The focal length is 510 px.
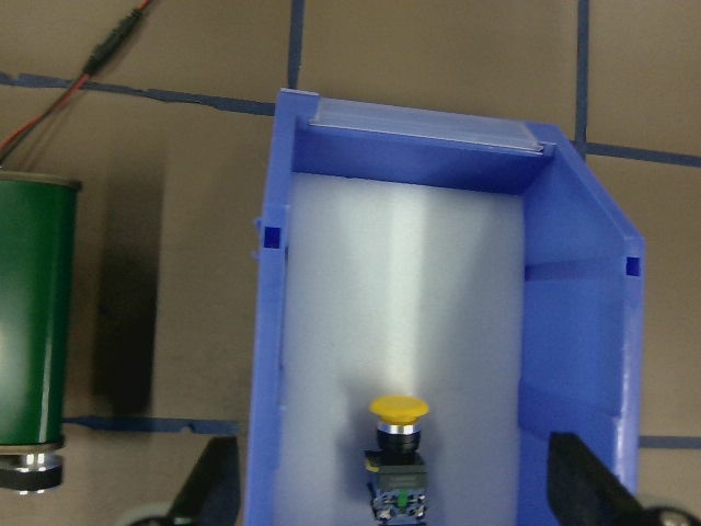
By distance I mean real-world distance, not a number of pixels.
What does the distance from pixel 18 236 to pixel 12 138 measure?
0.111 metres

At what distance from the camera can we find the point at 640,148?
0.423 metres

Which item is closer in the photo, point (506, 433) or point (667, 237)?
point (506, 433)

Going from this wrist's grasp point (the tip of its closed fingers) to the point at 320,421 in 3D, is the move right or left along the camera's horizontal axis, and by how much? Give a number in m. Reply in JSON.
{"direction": "left", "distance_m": 0.038}

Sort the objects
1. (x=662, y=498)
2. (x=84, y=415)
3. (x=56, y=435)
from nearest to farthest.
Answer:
(x=56, y=435), (x=84, y=415), (x=662, y=498)

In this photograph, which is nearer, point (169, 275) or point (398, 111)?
point (398, 111)

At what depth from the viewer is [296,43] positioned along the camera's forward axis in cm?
39.5

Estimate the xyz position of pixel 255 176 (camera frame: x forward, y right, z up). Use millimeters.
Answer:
(389, -78, 64)

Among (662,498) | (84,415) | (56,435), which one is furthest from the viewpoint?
(662,498)

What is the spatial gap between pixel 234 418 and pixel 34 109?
0.904 ft

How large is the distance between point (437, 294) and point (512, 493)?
0.542 ft

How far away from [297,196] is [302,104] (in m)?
0.072

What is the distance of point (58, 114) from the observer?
37.7 cm

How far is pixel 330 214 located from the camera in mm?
385

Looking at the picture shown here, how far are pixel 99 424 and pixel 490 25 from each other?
433 millimetres

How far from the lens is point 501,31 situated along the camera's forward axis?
412 mm

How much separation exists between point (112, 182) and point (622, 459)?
389 millimetres

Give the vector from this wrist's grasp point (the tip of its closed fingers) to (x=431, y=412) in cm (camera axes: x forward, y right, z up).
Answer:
(23.0, 4.6, -5.8)

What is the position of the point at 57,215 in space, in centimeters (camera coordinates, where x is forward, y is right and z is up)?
(31.1, -18.5, 2.7)

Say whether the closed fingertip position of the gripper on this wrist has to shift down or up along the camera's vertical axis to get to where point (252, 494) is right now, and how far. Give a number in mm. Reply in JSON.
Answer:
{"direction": "down", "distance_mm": 62}

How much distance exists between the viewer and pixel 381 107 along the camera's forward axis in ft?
1.168

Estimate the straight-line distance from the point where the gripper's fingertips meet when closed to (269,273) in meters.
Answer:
0.140

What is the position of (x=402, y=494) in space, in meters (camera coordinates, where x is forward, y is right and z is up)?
(0.340, 0.030, -0.158)

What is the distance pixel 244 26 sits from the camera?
392 millimetres

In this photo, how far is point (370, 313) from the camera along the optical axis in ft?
1.275

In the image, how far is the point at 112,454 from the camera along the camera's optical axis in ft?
1.225

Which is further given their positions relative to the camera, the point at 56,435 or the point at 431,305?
the point at 431,305
